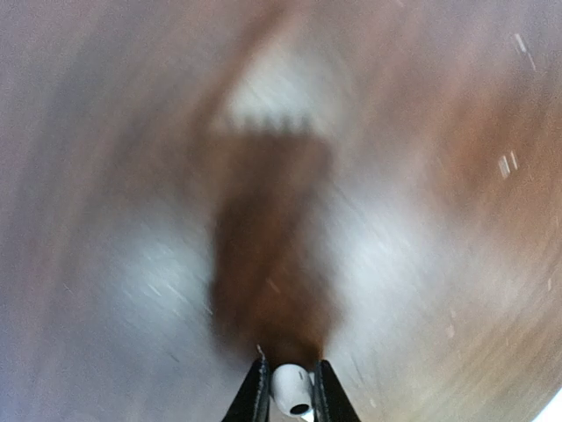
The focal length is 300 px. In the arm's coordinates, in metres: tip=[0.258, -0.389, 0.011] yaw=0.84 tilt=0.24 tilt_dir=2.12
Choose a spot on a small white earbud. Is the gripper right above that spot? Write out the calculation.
Small white earbud: at (292, 388)
Where the gripper would land: (291, 373)
Offset right in the image ≈ -0.001 m
Offset up in the image ≈ 0.002 m
Image right, in the arm's axes = (cos(yaw), sin(yaw)) = (cos(0.84), sin(0.84)) = (0.667, 0.745)
Image up, in the arm's axes = (-sin(yaw), cos(yaw)) = (-0.745, 0.667)
Move = offset right × image right + offset up × image up = -0.001 × (0.667, 0.745) + 0.002 × (-0.745, 0.667) = (-0.002, 0.001) m
Target = tip + move = (0.258, -0.389) + (-0.002, 0.001) = (0.256, -0.388) m
Distance to move = √((-0.002)² + 0.001²) = 0.002 m
Lined up (within 0.02 m)? 0.002 < 0.02, so yes
